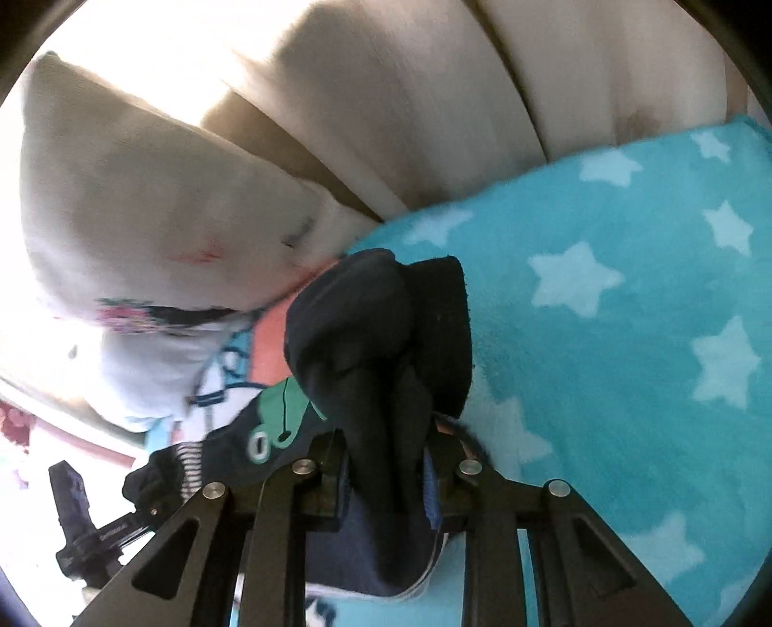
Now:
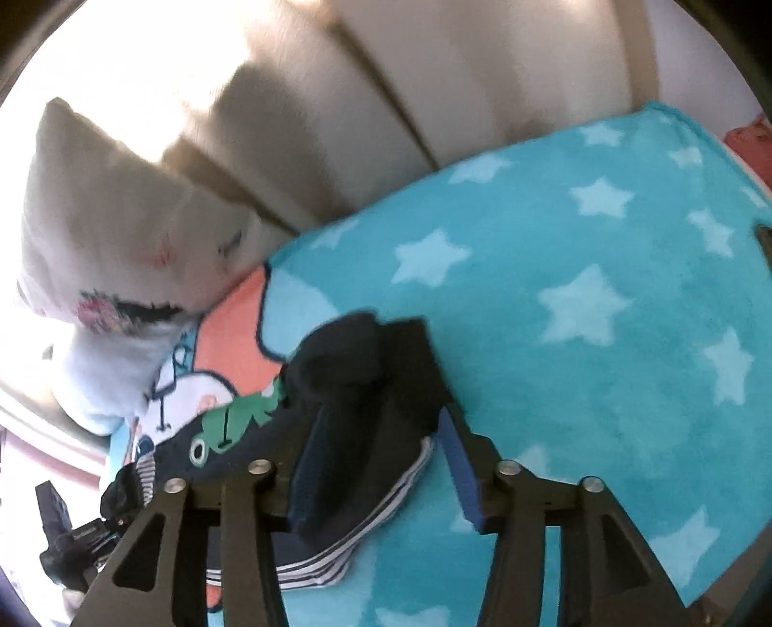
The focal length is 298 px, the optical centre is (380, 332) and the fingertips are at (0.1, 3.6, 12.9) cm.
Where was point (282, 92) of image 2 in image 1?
[370, 40]
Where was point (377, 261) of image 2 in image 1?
[507, 272]
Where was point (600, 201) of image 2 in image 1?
[730, 231]
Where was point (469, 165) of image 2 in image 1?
[597, 161]
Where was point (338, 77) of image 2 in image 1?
[446, 27]
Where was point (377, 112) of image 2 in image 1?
[494, 74]
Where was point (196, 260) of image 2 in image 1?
[252, 253]
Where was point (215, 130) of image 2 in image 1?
[280, 85]
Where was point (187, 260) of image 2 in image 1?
[240, 253]
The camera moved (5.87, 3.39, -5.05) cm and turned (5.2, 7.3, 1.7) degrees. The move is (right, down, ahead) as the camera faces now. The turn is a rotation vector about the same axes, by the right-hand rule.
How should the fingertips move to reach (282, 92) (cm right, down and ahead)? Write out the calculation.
Same point in image 1: (370, 40)
Lens distortion: too large to triangulate
Depth by eye ≈ 18.3 cm
Right of the camera ≈ -8.5 cm
Down from the camera ≈ -20.7 cm
Offset = (right, down, depth) − fingertips = (-8.5, -20.7, 18.3) − (0.1, 3.6, 12.9) = (-8.6, -24.3, 5.4) cm
Is that point where the fingertips would close? no
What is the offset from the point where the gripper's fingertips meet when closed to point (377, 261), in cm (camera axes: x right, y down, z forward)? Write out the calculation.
Same point in image 1: (507, 272)
Lens distortion: too large to triangulate
Depth by eye ≈ 23.6 cm
Right of the camera = (x − centre x) × depth ÷ focal length = (377 − 380) × 23.6 ÷ 298 = -0.2 cm
Down from the camera = (y − centre y) × depth ÷ focal length = (261 − 332) × 23.6 ÷ 298 = -5.6 cm
Offset = (right, down, depth) − fingertips = (-0.2, -5.6, 23.6) − (0.1, 3.6, 12.9) = (-0.3, -9.2, 10.7) cm
Is that point where the fingertips would close? no
